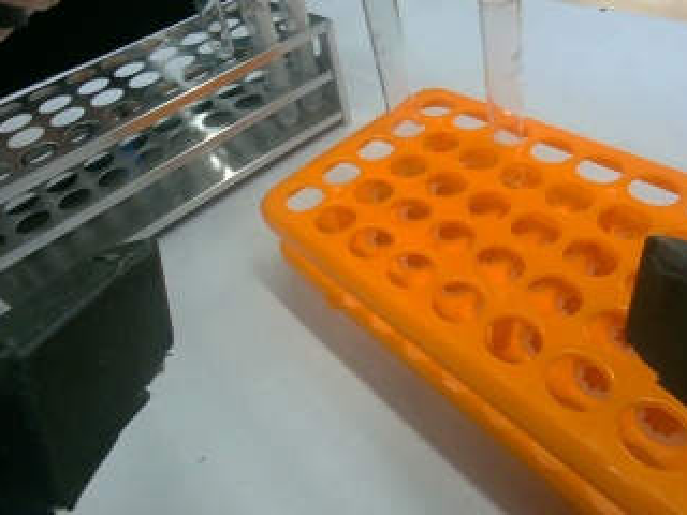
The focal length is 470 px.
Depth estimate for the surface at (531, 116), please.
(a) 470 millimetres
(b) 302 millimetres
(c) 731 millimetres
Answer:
b
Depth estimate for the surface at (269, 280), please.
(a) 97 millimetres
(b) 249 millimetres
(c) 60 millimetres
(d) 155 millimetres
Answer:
b
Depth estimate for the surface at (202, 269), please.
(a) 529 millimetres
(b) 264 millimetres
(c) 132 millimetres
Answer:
b
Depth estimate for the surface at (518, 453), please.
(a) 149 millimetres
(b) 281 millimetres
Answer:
a
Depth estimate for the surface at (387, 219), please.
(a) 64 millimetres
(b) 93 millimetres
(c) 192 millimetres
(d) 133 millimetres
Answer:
c
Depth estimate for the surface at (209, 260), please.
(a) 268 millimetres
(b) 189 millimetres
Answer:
a
